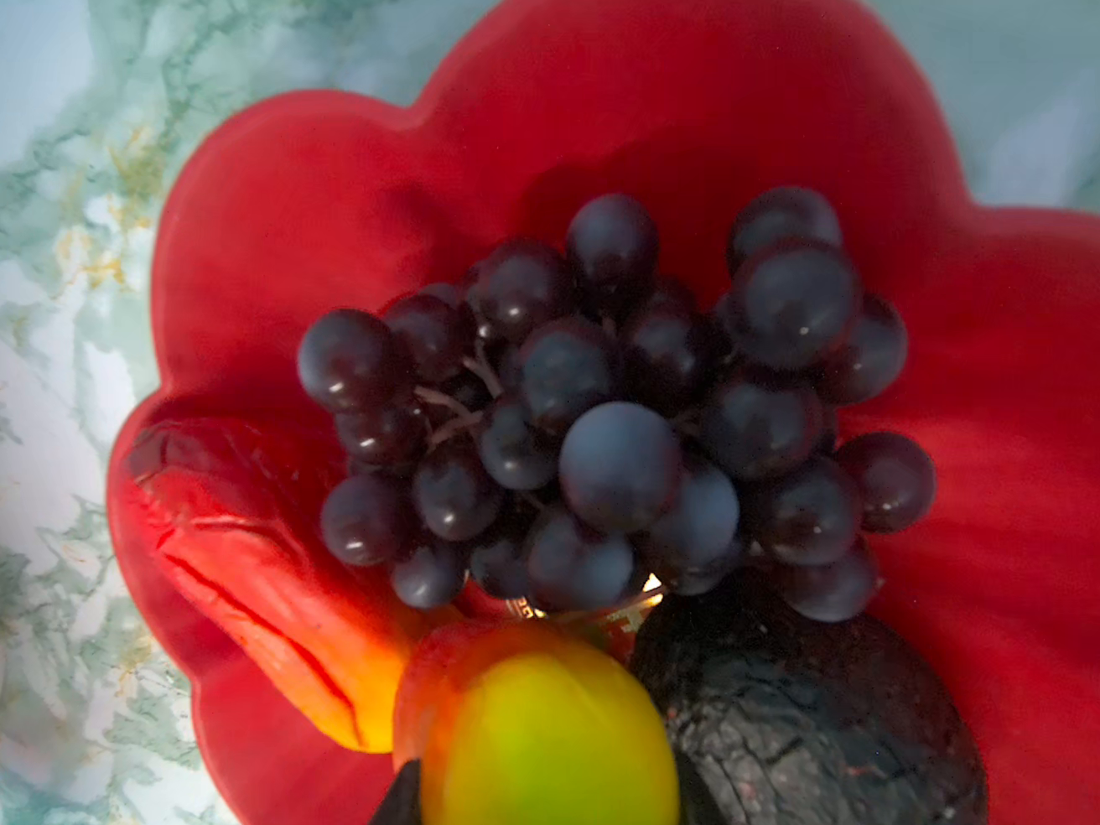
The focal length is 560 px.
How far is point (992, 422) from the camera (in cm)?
10.5
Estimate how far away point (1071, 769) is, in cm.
11.1
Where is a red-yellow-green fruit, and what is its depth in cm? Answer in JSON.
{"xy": [548, 759], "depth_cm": 7.2}
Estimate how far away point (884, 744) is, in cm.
10.6
